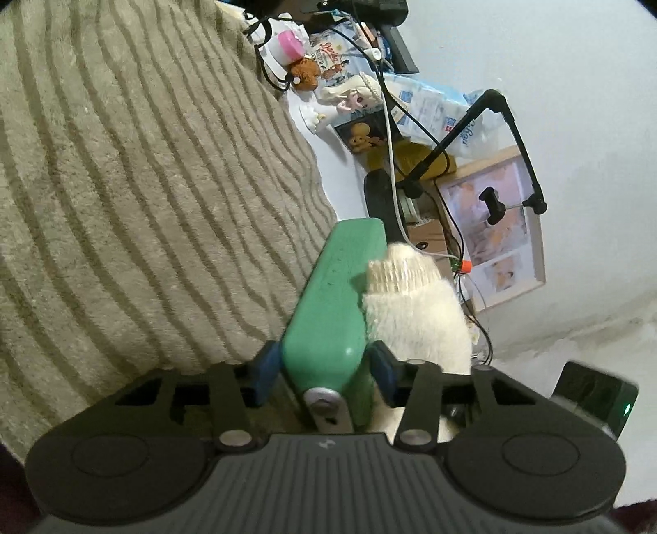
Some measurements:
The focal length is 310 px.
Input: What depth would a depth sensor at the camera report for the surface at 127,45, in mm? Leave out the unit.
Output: 103
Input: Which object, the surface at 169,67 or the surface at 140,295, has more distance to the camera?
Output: surface at 169,67
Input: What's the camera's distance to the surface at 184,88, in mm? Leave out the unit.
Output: 144
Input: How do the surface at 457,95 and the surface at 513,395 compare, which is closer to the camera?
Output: surface at 513,395
